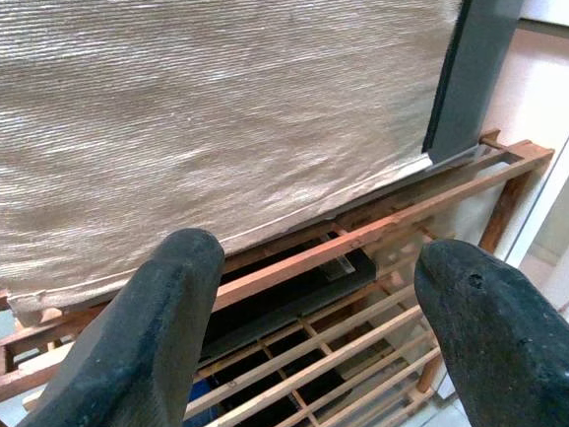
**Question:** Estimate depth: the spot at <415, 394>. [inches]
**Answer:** ~31 in

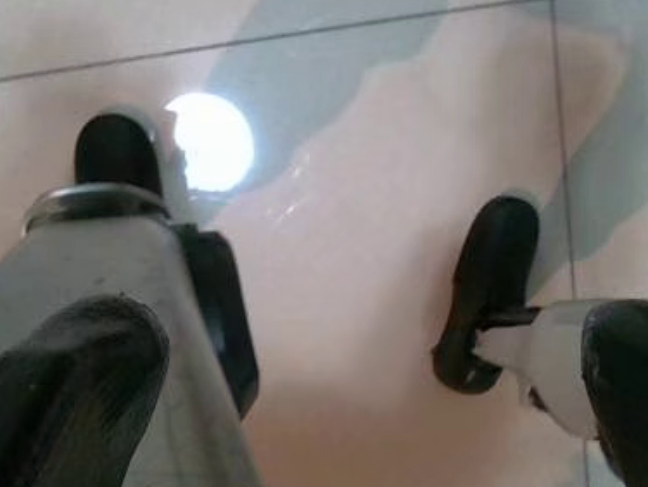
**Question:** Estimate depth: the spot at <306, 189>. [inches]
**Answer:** ~26 in

